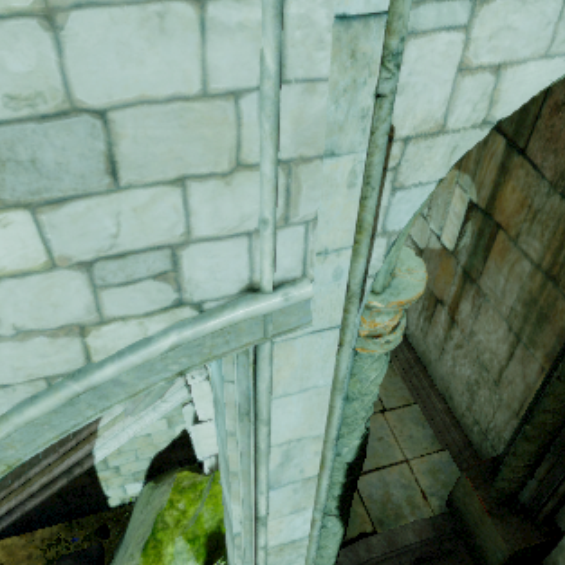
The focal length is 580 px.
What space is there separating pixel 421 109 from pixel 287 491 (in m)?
2.85

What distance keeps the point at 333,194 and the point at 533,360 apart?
5022mm

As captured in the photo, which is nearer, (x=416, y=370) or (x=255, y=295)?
(x=255, y=295)

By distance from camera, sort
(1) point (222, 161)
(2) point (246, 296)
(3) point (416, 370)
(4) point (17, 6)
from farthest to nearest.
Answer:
1. (3) point (416, 370)
2. (2) point (246, 296)
3. (1) point (222, 161)
4. (4) point (17, 6)

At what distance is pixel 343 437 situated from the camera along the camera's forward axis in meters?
4.32

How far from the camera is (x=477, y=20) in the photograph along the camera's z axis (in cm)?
192

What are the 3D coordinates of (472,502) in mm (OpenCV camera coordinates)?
(2210, 2566, 7006)

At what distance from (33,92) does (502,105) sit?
5.50 ft

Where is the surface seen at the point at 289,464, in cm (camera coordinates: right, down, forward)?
(4, 115, 375)

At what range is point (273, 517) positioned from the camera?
4.24 meters

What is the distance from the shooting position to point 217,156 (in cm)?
195

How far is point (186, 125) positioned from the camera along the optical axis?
1845 millimetres

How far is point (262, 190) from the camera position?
2.11 m

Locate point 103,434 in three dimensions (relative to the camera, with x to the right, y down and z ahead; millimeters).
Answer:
(-2997, 2497, 9649)

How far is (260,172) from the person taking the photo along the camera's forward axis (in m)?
2.06

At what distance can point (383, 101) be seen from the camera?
200 centimetres

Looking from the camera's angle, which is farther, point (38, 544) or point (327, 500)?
point (38, 544)

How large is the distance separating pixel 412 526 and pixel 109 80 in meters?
7.12

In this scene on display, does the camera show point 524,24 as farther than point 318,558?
No

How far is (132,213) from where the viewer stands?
6.61 ft

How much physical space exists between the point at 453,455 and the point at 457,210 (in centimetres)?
342

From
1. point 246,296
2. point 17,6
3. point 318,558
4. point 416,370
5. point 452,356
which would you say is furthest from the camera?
point 416,370

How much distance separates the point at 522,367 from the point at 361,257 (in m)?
4.87
